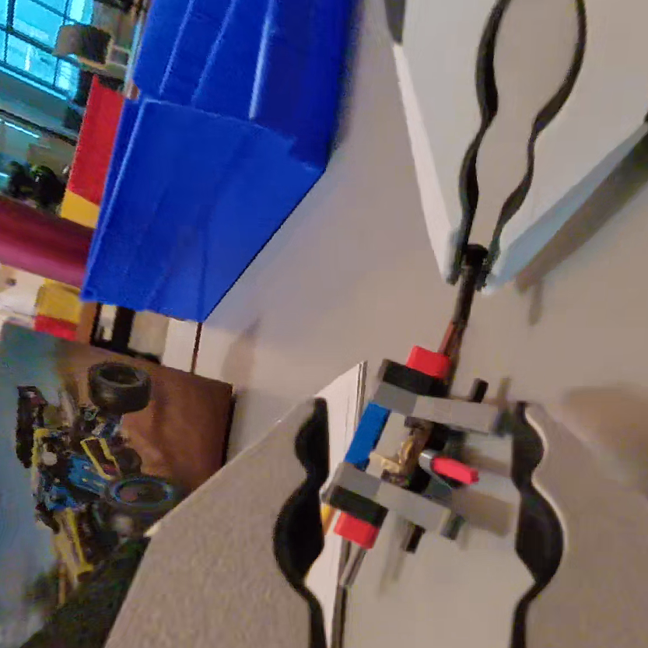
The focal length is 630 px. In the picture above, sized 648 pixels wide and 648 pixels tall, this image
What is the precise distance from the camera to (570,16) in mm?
227

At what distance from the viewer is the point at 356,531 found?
207 millimetres

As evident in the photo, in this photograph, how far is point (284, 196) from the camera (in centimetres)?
44.8

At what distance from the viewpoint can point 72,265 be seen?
2.222 ft

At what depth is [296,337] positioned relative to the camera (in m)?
0.383

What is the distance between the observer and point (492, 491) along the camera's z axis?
0.585ft

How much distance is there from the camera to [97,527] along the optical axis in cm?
38.8

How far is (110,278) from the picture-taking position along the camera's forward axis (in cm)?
56.4
